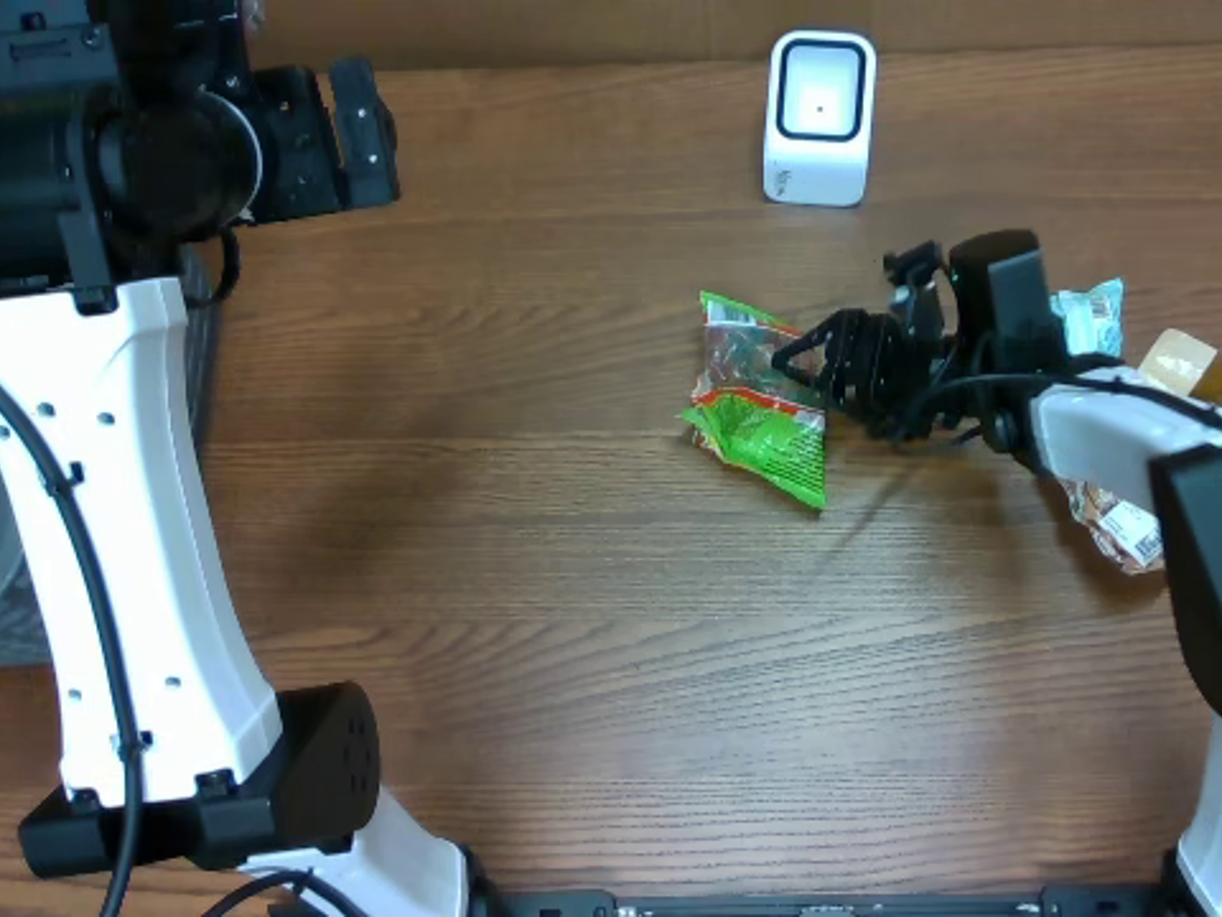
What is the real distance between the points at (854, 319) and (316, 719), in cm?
50.0
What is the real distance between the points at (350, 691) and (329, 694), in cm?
1.2
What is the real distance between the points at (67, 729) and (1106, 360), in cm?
58.6
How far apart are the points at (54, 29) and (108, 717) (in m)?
0.24
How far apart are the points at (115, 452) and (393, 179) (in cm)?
22.2
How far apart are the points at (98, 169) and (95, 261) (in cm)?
2.9
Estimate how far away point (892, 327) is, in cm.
84.4
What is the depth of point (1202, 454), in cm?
51.9
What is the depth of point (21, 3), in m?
0.40
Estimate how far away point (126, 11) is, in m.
0.42
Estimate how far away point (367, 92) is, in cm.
54.8
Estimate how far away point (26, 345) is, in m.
0.37
